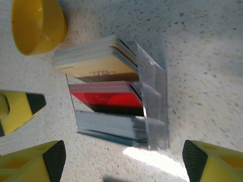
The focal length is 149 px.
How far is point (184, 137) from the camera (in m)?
0.166
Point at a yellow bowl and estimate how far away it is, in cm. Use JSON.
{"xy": [36, 24], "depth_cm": 27.2}
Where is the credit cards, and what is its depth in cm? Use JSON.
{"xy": [108, 97], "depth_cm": 15.0}
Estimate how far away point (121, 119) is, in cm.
14.2
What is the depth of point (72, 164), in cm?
29.4
